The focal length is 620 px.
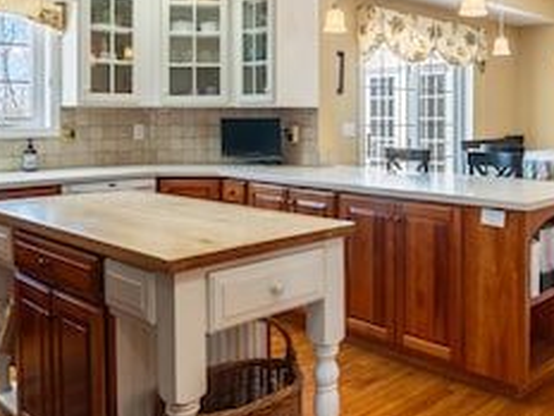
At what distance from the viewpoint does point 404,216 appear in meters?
2.90

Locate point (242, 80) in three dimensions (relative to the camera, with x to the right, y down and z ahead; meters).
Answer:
(-0.21, -0.93, 4.45)

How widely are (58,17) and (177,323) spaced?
10.1 feet

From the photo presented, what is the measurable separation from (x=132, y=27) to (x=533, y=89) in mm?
4739

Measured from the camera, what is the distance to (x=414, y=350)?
297 centimetres

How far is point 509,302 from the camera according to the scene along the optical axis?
2531mm

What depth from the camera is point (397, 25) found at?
557 cm

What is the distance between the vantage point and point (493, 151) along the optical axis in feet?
16.5

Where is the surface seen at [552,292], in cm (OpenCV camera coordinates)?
(126, 38, 267)

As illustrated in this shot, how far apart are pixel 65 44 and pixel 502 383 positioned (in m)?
3.42

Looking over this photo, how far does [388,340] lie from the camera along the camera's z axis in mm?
3098

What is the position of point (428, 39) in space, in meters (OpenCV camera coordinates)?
(1.52, -1.68, 5.82)

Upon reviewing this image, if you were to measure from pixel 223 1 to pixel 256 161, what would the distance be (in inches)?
46.8

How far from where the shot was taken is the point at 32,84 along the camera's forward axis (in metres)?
4.34

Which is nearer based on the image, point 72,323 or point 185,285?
point 185,285

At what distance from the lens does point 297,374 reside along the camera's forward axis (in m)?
2.07

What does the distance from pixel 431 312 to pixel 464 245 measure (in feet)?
1.25

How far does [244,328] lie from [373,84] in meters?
4.42

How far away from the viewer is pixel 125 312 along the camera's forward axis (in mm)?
1848

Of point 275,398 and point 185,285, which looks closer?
point 185,285
